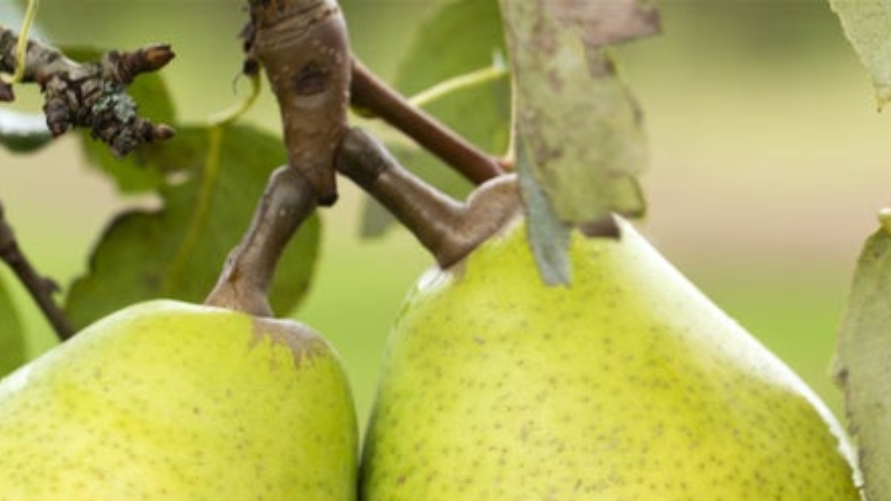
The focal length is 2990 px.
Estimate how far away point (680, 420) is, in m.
0.404
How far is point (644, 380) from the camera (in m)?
0.406
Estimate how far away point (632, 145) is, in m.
0.349
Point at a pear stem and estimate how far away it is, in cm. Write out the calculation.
Pixel: (427, 199)
Opposite edges: (339, 157), (494, 232)
Span in pixels = sqrt((494 - 339)^2 + (232 - 157)^2) = 172 px
Real span: about 2.5 cm
Depth = focal length * real span / span in pixels = 2990 * 2.5 / 172 = 43.5 cm
